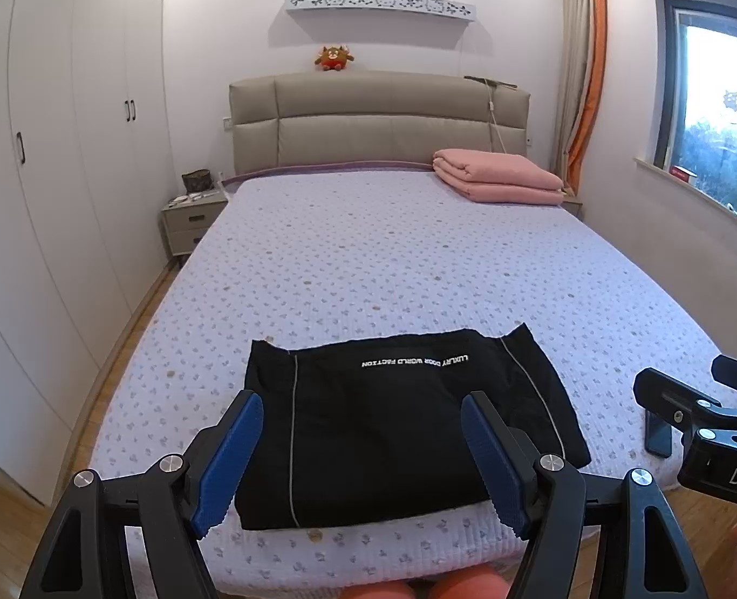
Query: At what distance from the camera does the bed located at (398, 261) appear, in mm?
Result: The camera is 1045 millimetres from the bed located at (398, 261).
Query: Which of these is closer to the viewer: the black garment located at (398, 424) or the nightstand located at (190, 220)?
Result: The black garment is the nearer one.
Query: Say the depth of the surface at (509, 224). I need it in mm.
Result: 1350 millimetres from the camera.
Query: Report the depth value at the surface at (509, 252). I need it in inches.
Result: It's roughly 44.9 inches from the lens.
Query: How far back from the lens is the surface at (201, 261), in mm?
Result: That's 1035 millimetres.
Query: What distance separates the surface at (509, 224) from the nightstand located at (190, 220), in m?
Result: 1.882 metres or so.
